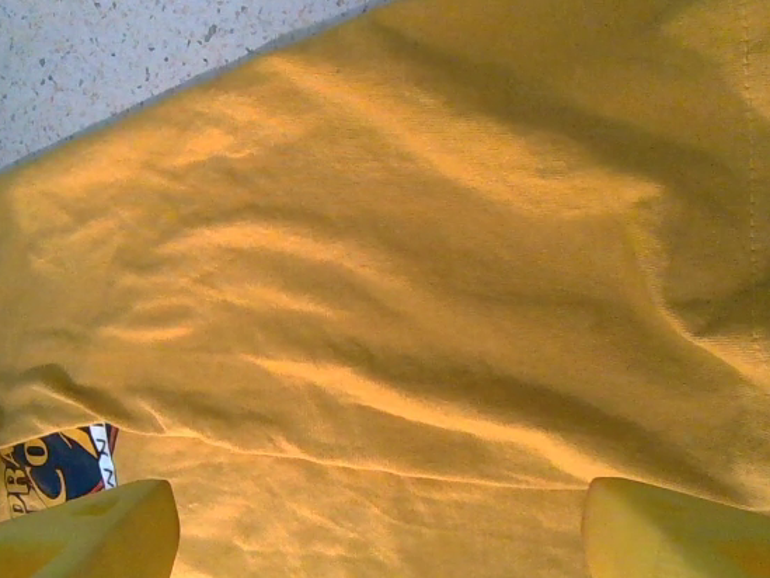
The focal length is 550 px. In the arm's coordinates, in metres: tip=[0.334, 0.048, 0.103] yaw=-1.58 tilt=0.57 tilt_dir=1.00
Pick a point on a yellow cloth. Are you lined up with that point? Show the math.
Yellow cloth: at (470, 256)
Where the gripper would land: (513, 372)
Error right in the picture ≈ -0.014 m
Error up in the picture ≈ 0.036 m
Picture right, in the arm's axes = (cos(yaw), sin(yaw)) = (cos(-1.58), sin(-1.58)) = (-0.009, -1.000)
Picture up, in the arm's axes = (-sin(yaw), cos(yaw)) = (1.000, -0.009)
Move = error right · picture right + error up · picture up = -0.014 · (-0.009, -1.000) + 0.036 · (1.000, -0.009) = (0.036, 0.014) m
Target = tip + move = (0.334, 0.048) + (0.036, 0.014) = (0.370, 0.062) m
Length of the move = √(0.036² + 0.014²) = 0.039 m
Lined up (within 0.02 m)? 0.039 ≥ 0.02, so no
